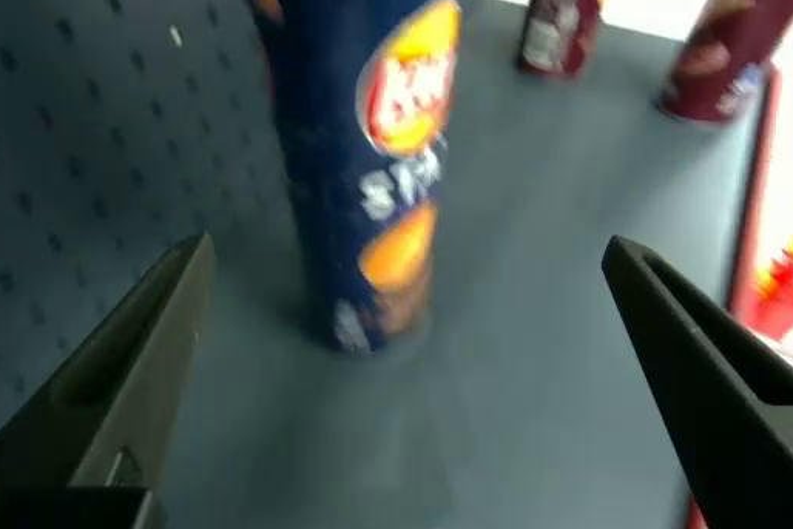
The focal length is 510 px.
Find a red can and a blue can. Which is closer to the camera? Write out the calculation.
Red can: at (747, 17), depth ≈ 33.7 cm
Blue can: at (360, 42), depth ≈ 13.9 cm
Comparison: 13.9 < 33.7
Answer: blue can
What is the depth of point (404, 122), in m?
0.164
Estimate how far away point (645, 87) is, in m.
0.442
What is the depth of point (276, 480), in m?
0.238
